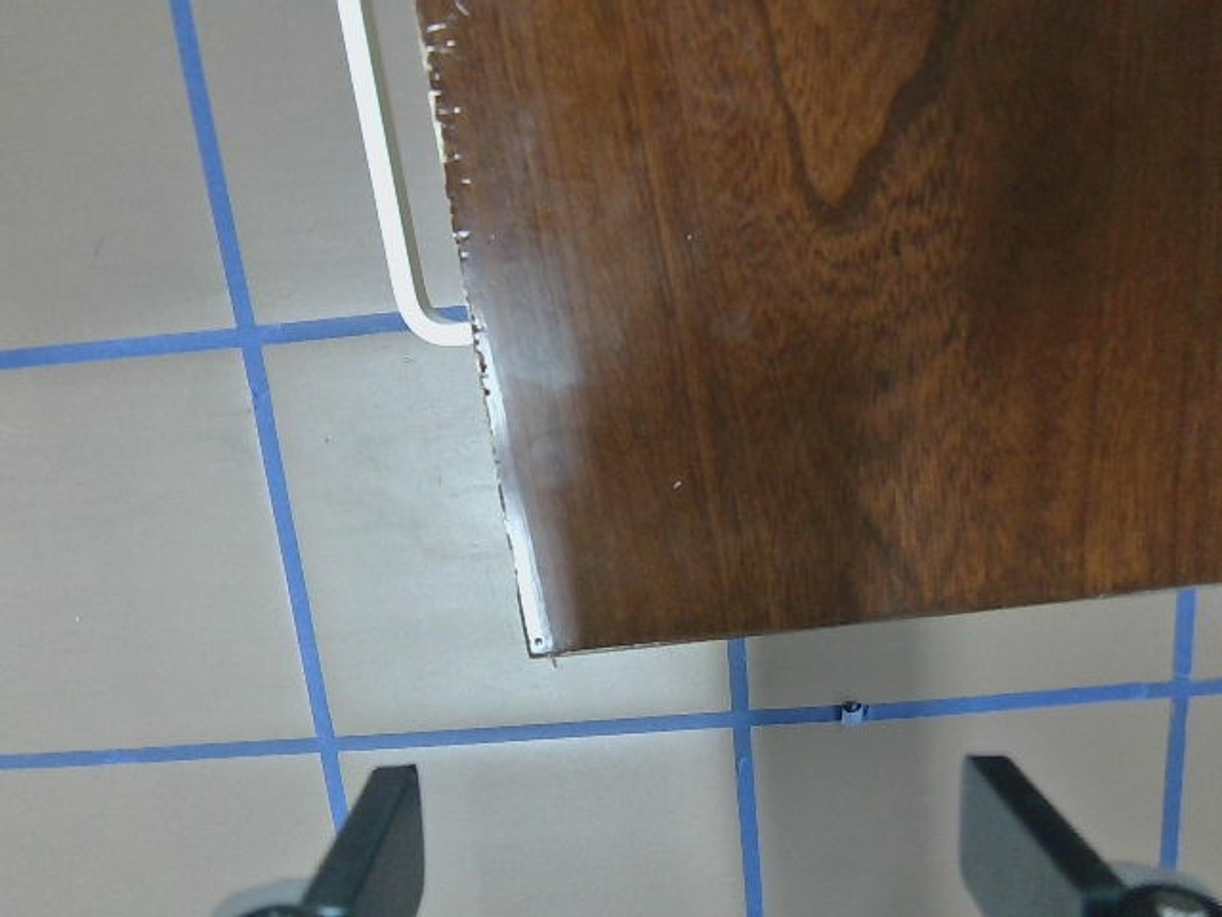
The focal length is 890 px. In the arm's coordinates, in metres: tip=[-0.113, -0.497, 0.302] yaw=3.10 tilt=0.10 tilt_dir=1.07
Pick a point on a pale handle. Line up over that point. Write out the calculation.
Pale handle: at (384, 191)
Where the gripper would land: (676, 589)
Offset right in the picture ≈ -0.097 m
Offset up in the picture ≈ 0.119 m
Picture right, in the arm's axes = (cos(yaw), sin(yaw)) = (cos(3.10), sin(3.10)) = (-0.999, 0.042)
Picture up, in the arm's axes = (-sin(yaw), cos(yaw)) = (-0.042, -0.999)
Move = offset right * picture right + offset up * picture up = -0.097 * (-0.999, 0.042) + 0.119 * (-0.042, -0.999) = (0.092, -0.123) m
New position = tip + move = (-0.113, -0.497) + (0.092, -0.123) = (-0.021, -0.620) m
Length of the move = sqrt(0.092^2 + (-0.123)^2) = 0.154 m
Already lined up (within 0.02 m)? 0.154 >= 0.02, so no
